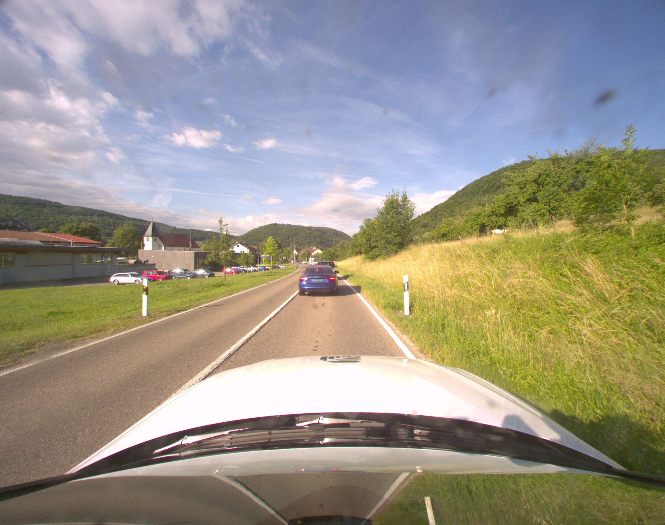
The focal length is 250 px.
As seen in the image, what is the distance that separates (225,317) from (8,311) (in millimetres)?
13710

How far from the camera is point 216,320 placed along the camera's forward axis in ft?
22.0

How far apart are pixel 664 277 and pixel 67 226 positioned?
117m

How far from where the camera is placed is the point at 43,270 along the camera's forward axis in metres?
33.8

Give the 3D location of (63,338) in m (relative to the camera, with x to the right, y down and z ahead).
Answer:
(-5.79, 1.62, 5.26)

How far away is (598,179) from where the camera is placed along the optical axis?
283 inches

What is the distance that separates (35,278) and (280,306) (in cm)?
4519

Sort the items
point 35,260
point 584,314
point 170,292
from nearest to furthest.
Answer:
1. point 584,314
2. point 170,292
3. point 35,260

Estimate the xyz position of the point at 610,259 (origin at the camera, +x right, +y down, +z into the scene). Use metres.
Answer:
(6.79, -0.04, 6.17)

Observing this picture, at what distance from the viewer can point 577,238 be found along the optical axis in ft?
24.2

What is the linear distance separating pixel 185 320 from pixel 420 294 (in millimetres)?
7024

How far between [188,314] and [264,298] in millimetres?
3521

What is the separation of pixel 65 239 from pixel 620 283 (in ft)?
263

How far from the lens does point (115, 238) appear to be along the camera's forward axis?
71.9 metres

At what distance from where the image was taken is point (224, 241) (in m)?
28.3

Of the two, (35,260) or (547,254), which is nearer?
(547,254)

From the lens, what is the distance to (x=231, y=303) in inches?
371

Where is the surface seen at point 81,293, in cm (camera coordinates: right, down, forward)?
(-2006, 253, 1951)

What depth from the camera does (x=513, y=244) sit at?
10.2m

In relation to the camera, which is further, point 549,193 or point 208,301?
point 549,193

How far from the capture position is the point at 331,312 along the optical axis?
24.7 ft

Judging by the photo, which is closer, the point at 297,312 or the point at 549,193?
the point at 297,312

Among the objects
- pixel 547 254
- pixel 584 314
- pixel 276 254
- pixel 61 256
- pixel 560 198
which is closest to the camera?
pixel 584 314
